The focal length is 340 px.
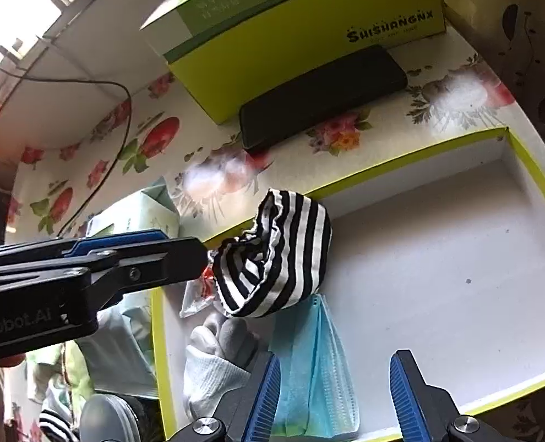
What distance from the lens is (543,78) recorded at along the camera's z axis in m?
0.27

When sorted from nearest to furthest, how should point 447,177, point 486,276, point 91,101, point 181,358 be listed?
1. point 486,276
2. point 447,177
3. point 181,358
4. point 91,101

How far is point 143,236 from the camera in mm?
175

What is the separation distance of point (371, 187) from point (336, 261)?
0.06 m

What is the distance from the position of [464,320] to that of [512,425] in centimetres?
7.1

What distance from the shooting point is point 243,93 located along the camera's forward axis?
342mm

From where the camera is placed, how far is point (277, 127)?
1.006 feet

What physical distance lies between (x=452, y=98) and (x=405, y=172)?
10.5 centimetres

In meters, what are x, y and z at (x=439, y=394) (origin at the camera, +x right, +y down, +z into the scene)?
(0.047, 0.049, 0.079)

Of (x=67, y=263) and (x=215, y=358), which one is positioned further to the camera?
(x=215, y=358)

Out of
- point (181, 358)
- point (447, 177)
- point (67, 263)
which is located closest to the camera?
point (67, 263)

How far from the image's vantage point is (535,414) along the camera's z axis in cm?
12.2

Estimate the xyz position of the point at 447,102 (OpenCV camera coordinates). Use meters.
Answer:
(0.140, -0.105, 0.246)

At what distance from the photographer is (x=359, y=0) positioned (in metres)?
0.26

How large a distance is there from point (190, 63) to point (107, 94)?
0.30 meters

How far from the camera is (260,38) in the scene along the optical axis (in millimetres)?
290

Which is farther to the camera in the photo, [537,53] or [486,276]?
[537,53]

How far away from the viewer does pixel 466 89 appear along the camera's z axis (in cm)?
24.3

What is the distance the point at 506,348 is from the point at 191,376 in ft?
0.61

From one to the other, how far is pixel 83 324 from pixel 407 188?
20.5 centimetres

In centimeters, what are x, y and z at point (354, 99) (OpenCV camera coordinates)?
(6.8, -11.0, 28.1)

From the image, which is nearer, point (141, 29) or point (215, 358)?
point (215, 358)

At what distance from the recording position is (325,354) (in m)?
0.17
